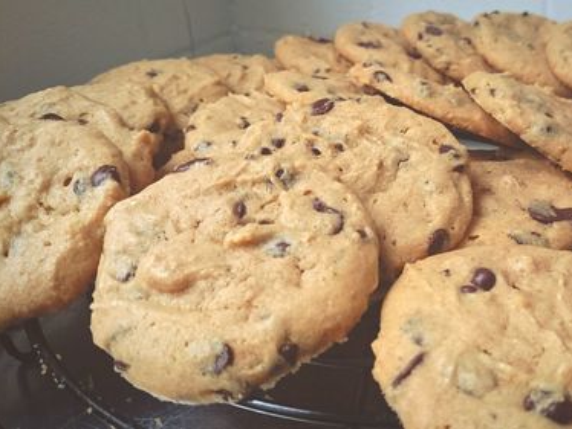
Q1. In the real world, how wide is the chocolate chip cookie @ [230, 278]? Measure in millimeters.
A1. 71 millimeters

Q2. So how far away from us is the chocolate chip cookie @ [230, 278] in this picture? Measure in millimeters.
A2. 221 millimeters

